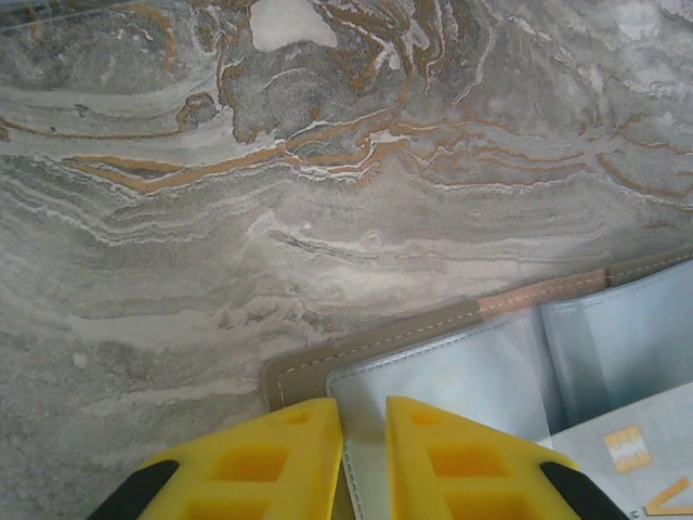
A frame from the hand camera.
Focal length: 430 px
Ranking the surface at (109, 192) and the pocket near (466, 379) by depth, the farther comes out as the pocket near (466, 379).
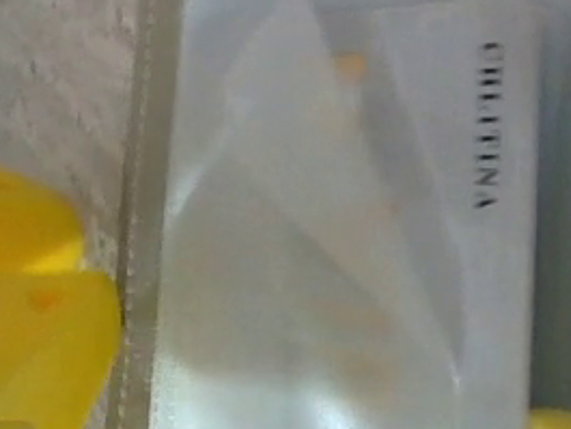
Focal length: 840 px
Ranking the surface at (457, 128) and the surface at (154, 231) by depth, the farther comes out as the surface at (154, 231).
